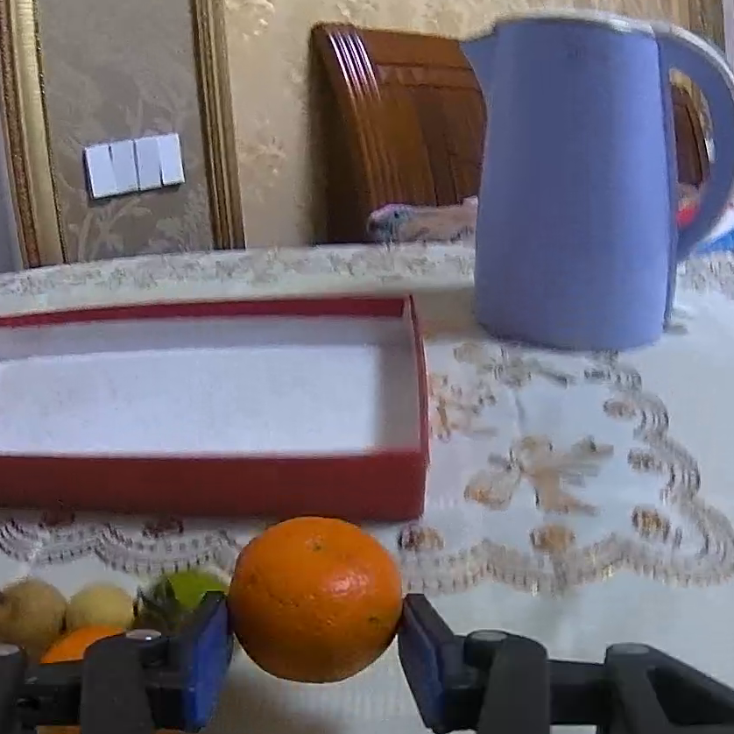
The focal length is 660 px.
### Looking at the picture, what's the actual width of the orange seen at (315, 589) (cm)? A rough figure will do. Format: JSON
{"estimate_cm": 4}

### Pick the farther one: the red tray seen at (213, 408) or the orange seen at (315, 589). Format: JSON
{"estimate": "red tray"}

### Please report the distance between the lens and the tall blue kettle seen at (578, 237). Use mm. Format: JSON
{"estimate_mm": 390}

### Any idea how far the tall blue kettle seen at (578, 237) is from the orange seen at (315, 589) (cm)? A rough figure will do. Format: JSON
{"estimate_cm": 36}

